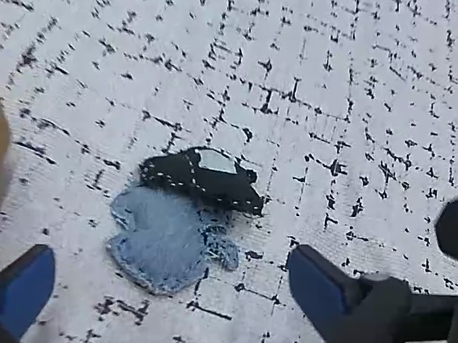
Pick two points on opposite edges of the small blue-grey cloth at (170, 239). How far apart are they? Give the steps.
Actual span ≈ 5.4 cm
Endpoints: (150, 188), (188, 285)
Span in the image = √((188 − 150)² + (285 − 188)²) = 104 px
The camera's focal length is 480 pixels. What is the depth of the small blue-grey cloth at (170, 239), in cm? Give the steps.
Depth = focal length × actual span / span in the image = 480 × 5.4 / 104 = 24.9 cm
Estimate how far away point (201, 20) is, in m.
0.345
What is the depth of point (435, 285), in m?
0.270
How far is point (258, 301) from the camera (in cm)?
24.1
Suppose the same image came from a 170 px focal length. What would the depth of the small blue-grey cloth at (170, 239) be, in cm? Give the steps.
Depth = focal length × actual span / span in the image = 170 × 5.4 / 104 = 8.8 cm
